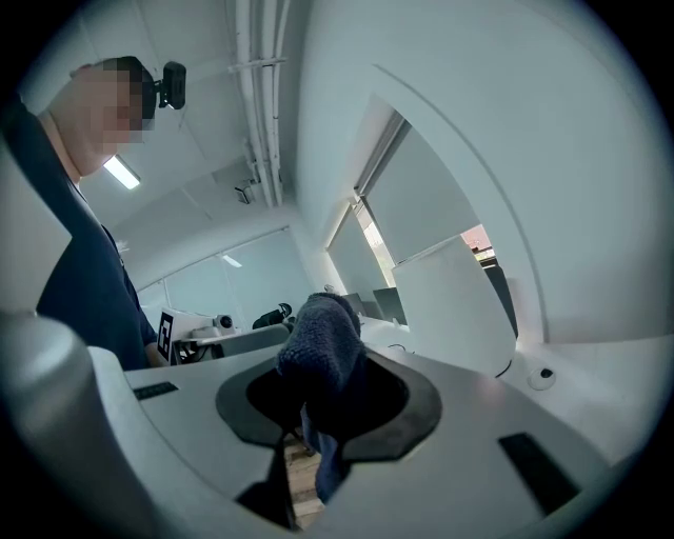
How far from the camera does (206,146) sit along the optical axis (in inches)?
64.86

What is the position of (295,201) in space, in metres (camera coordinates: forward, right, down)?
(2.654, -0.710, -1.124)

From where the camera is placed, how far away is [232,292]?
2161 mm

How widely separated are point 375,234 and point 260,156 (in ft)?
5.138

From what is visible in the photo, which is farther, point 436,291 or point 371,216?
point 371,216

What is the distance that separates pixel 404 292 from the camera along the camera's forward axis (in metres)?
0.207

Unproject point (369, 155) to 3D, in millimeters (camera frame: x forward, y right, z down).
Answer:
(872, 208, -689)

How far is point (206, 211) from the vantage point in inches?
88.80

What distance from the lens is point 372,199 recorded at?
1.118 metres

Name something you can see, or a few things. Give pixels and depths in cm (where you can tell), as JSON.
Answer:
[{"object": "cloth", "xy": [321, 348]}, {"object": "lamp shade", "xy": [459, 301], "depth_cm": 15.6}]

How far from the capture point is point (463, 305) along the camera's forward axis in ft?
0.504

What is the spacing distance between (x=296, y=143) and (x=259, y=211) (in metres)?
1.339

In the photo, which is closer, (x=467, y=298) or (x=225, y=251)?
(x=467, y=298)

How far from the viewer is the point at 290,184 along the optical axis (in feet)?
8.758

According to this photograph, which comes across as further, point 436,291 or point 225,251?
point 225,251

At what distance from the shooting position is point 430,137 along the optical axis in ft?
1.270

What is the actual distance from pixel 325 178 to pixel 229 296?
7.045ft

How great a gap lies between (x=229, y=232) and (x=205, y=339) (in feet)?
9.108
